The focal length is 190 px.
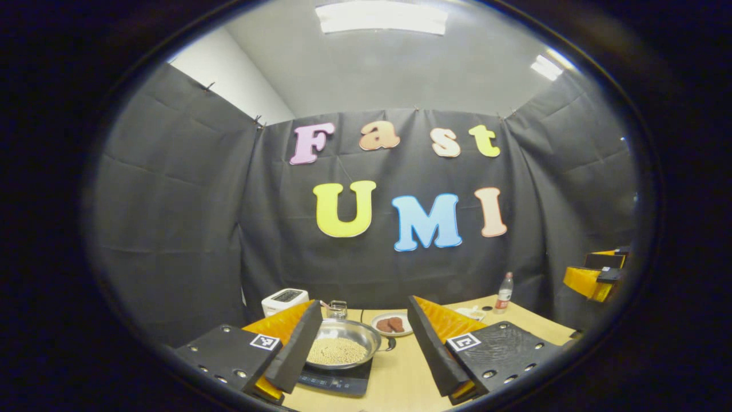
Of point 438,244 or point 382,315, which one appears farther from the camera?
point 438,244

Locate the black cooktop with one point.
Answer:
(337, 380)

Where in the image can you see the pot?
[343, 346]

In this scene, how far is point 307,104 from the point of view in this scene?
2.23 meters

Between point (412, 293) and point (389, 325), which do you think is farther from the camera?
point (412, 293)

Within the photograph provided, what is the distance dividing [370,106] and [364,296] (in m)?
2.58

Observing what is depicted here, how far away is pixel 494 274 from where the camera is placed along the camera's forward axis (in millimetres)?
786

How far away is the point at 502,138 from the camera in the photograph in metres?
1.04

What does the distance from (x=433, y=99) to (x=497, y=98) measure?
0.98 metres

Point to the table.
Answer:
[394, 377]

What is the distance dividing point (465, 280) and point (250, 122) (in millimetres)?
2008

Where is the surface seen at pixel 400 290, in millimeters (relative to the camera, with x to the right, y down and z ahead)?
(180, 489, 859)

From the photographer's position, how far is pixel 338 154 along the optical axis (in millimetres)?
1101

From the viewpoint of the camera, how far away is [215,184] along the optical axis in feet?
2.63

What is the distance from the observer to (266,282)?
0.91 m

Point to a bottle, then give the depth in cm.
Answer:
(503, 292), 53.6 cm

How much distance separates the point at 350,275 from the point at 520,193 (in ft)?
3.89

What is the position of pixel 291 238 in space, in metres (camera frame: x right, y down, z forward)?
(-0.424, 0.196, 0.978)

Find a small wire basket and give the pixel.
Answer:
(337, 309)

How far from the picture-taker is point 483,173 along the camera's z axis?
0.98 meters

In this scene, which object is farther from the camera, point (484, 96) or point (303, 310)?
point (484, 96)

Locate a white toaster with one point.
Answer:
[284,300]

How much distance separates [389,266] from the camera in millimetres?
901
